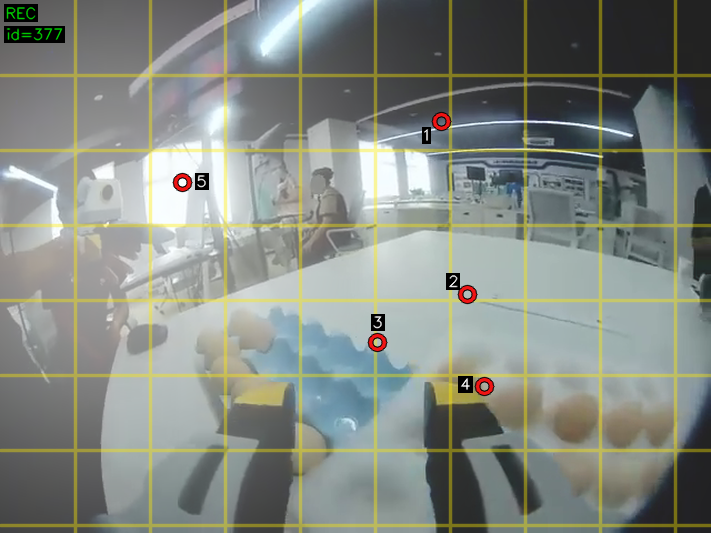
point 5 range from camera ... 121.0 in.
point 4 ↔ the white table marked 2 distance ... 10.2 in.
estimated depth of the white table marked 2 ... 14.9 in.
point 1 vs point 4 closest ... Point 4.
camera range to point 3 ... 11.1 in.
